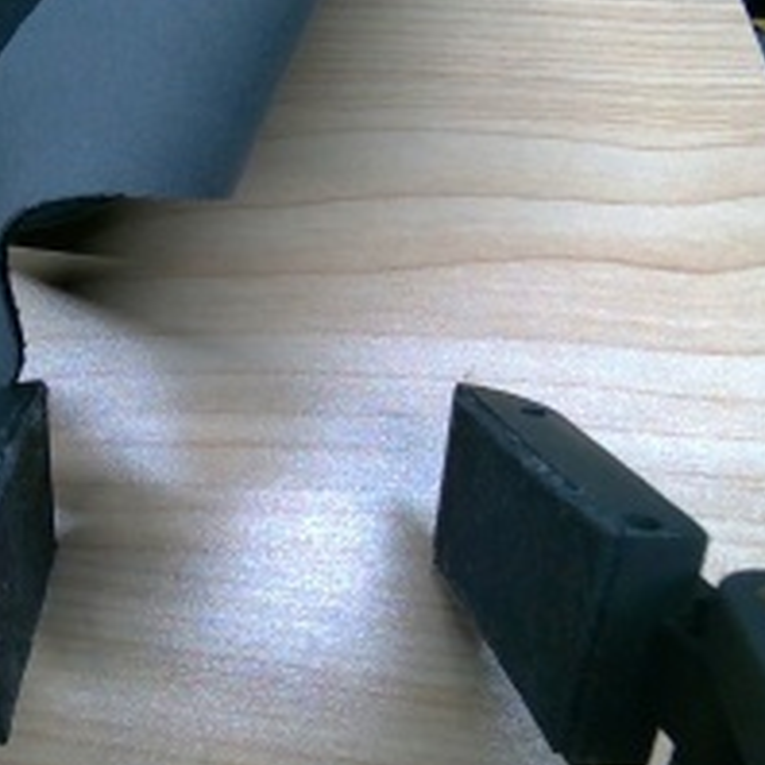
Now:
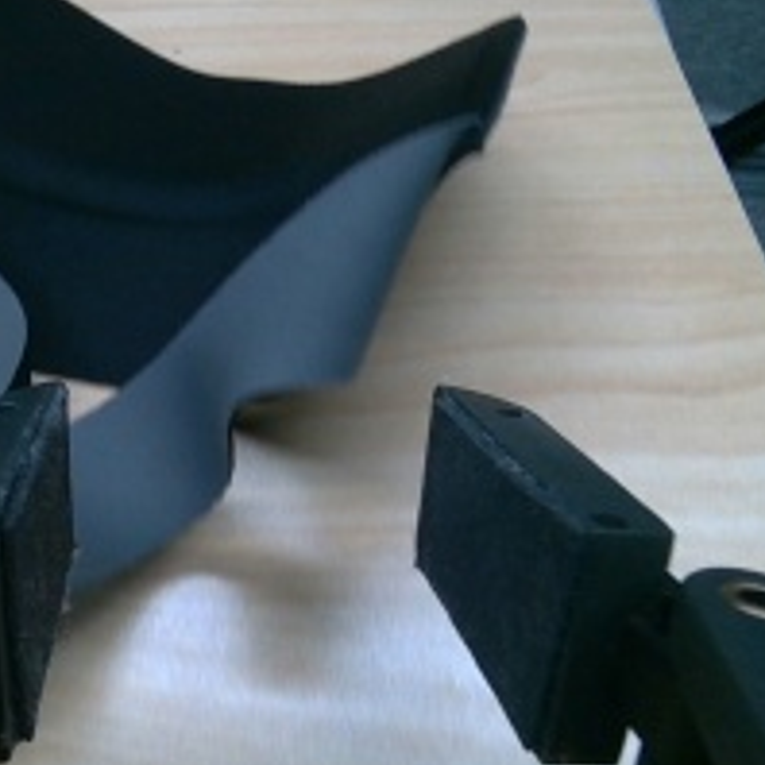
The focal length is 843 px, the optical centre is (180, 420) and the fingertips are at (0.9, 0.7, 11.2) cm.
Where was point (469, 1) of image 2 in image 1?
out of view
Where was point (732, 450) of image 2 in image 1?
[738, 349]
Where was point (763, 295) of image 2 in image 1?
out of view
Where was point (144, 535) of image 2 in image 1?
out of view
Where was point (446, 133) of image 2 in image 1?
out of view
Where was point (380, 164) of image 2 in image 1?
out of view
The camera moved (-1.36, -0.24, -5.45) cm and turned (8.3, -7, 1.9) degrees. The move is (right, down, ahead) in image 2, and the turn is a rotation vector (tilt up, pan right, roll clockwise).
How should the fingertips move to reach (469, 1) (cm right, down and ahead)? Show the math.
In image 1: out of view, so can't triangulate
Depth ~ 29.4 cm
Right of the camera = (x - centre x) * depth / focal length = (469 - 180) * 29.4 / 843 = 10.1 cm
Down from the camera = (y - centre y) * depth / focal length = (1 - 420) * 29.4 / 843 = -14.6 cm
Offset = (right, down, depth) - fingertips = (10.1, -14.6, 29.4) - (0.9, 0.7, 11.2) = (9.2, -15.3, 18.2) cm
If I closed now, would that point be between the fingertips? no
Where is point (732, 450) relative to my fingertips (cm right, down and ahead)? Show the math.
In image 1: (738, 349)
Lens distortion: small
With the camera's turn undone = (738, 349) rotated by (-8.3, 7, -1.9) degrees = (897, 449)
Disparity in x = 897 - 732 = 165 px
Pixels from centre = 897 - 180 = 717 px
Depth = (focal length * move right - pixels from centre * move ahead) / disparity = (843 * (-1.36) - 717 * (-5.45)) / 165 = (-1146.48 - (-3907.65)) / 165 = 2761.17 / 165 = 16.7 cm
Right of the camera = (x - centre x) * depth / focal length = (732 - 180) * 16.7 / 843 = 10.9 cm
Down from the camera = (y - centre y) * depth / focal length = (450 - 420) * 16.7 / 843 = 0.6 cm
Offset = (right, down, depth) - fingertips = (10.9, 0.6, 16.7) - (0.9, 0.7, 11.2) = (10.0, -0.1, 5.5) cm
If I closed now, would that point be between the fingertips? no
